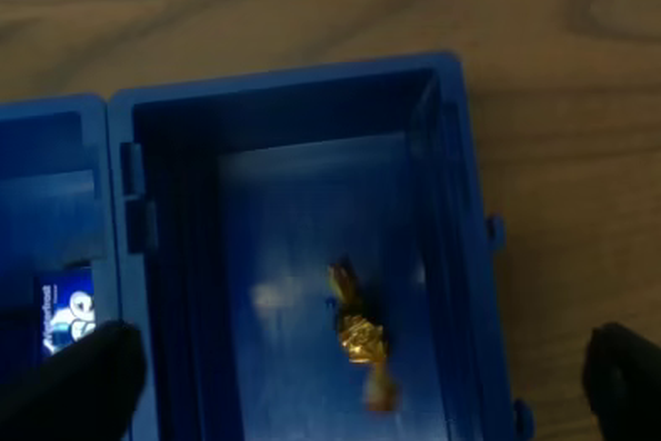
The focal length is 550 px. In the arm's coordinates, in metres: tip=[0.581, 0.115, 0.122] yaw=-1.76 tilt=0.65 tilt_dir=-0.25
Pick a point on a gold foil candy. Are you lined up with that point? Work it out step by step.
Gold foil candy: at (354, 334)
Spot straight below the gripper: (361, 274)
Gap right in the image ≈ -0.003 m
Gap up in the image ≈ -0.021 m
Image right, in the arm's axes = (cos(yaw), sin(yaw)) = (cos(-1.76), sin(-1.76)) = (-0.188, -0.982)
Image up, in the arm's axes = (-sin(yaw), cos(yaw)) = (0.982, -0.188)
Move = gap right × image right + gap up × image up = -0.003 × (-0.188, -0.982) + (-0.021) × (0.982, -0.188) = (-0.020, 0.007) m
New position = tip + move = (0.581, 0.115) + (-0.020, 0.007) = (0.561, 0.122) m
Length of the move = √((-0.020)² + 0.007²) = 0.021 m
Lined up (within 0.02 m)? 0.021 ≥ 0.02, so no
